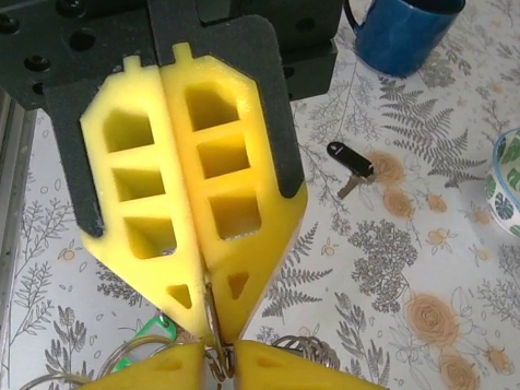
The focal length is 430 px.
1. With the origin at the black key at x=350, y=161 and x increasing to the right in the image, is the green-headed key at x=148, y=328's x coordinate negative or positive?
Negative.
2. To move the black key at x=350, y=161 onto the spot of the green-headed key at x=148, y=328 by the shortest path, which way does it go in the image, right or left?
Left.
